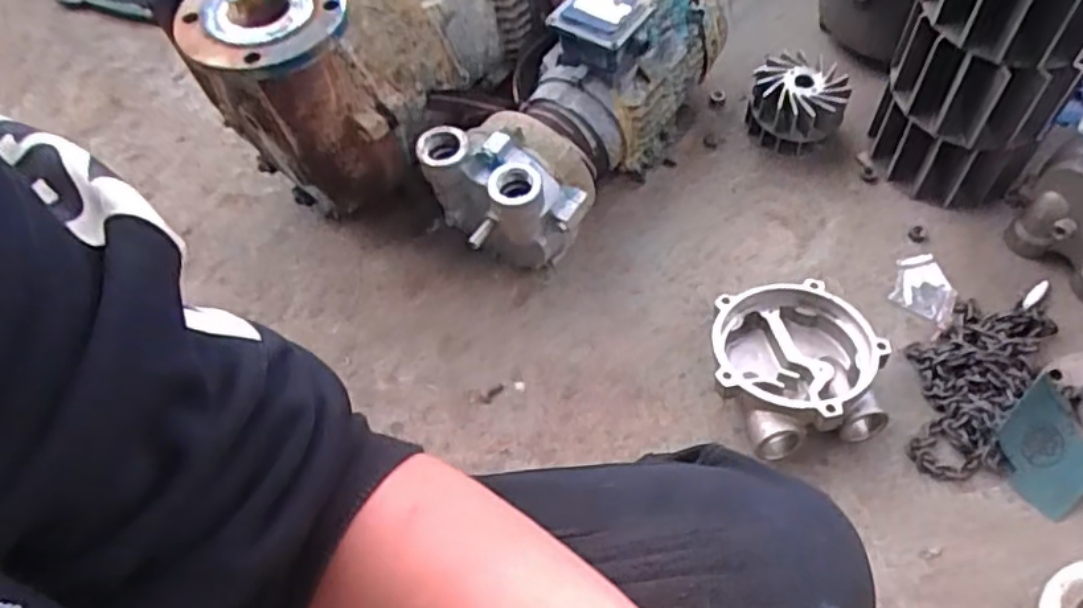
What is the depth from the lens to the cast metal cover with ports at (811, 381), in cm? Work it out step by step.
Edge pixels: (779, 282), (778, 462)
True span across the line of sight ≈ 22.4 cm
Span in the image = √((779 − 778)² + (462 − 282)²) = 180 px
Focal length ≈ 750 px
Distance = focal length × true span ÷ span in the image = 750 × 22.4 ÷ 180 = 93.3 cm
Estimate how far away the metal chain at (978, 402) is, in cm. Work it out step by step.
Edge pixels: (966, 301), (966, 479)
True span across the line of sight ≈ 22.6 cm
Span in the image = 479 − 301 = 178 px
Distance = focal length × true span ÷ span in the image = 750 × 22.6 ÷ 178 = 95.2 cm
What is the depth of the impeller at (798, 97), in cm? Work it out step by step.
Edge pixels: (747, 101), (849, 101)
True span across the line of sight ≈ 15.5 cm
Span in the image = 849 − 747 = 102 px
Distance = focal length × true span ÷ span in the image = 750 × 15.5 ÷ 102 = 114.0 cm
